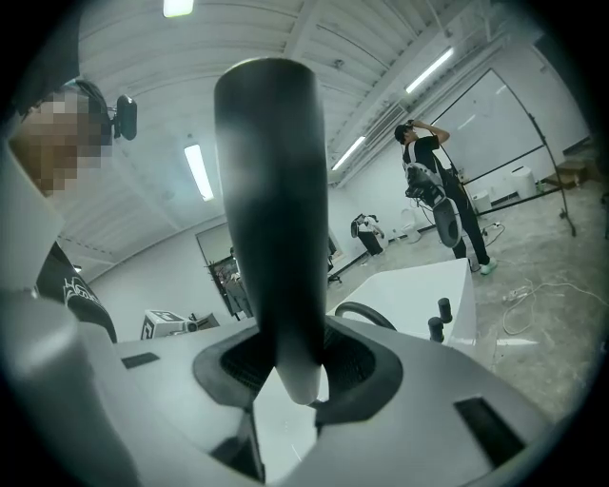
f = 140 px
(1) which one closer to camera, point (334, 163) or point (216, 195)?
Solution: Point (216, 195)
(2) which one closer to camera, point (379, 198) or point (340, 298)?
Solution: Point (340, 298)
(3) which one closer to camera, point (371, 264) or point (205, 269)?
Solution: Point (205, 269)
